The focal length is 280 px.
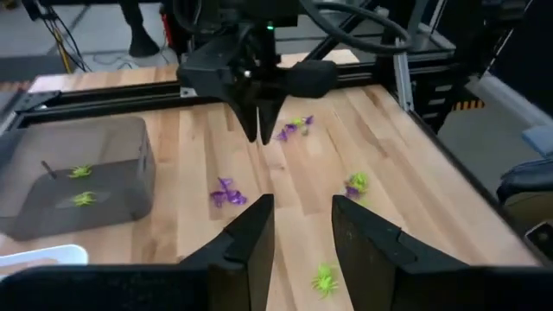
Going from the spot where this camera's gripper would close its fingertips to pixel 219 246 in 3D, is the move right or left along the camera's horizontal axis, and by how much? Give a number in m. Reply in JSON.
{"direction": "left", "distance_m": 0.024}

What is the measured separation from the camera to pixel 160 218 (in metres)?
0.387

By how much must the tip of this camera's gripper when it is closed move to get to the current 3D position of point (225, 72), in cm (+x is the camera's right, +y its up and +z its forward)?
(-5.8, 9.4, 13.7)

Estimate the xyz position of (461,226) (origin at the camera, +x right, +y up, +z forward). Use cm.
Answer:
(25.5, -9.6, 38.7)

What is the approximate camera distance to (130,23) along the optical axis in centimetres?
234.0

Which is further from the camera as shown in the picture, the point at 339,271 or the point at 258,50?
the point at 339,271

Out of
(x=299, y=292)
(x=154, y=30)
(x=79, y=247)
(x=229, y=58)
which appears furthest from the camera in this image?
(x=154, y=30)

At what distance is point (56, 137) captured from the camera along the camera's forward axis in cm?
42.6

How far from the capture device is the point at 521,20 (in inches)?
21.91

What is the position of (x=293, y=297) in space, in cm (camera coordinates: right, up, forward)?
(1.6, -16.0, 31.9)

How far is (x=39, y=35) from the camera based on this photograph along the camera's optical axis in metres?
2.698

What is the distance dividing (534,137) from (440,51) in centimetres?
30.1

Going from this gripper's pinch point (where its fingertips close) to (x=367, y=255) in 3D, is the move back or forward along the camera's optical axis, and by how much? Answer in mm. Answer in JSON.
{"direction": "back", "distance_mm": 36}

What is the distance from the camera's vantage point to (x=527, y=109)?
1.956m

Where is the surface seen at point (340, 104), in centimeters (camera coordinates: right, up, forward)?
(12.9, 11.3, 58.5)

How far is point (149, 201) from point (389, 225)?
0.381 m

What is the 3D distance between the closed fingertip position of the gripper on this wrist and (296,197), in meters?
0.310

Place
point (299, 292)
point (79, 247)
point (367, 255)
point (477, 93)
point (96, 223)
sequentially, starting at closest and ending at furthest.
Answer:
point (367, 255) → point (79, 247) → point (299, 292) → point (96, 223) → point (477, 93)

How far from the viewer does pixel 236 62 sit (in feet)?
0.818

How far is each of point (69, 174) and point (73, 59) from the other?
2.296 feet

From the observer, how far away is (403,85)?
1.885 feet

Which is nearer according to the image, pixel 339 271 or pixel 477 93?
pixel 339 271

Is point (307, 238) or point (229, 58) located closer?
point (229, 58)

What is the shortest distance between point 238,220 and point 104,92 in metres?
0.615

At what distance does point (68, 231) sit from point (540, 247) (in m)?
0.608

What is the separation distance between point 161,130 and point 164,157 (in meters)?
0.073

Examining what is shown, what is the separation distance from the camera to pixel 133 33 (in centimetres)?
238.7
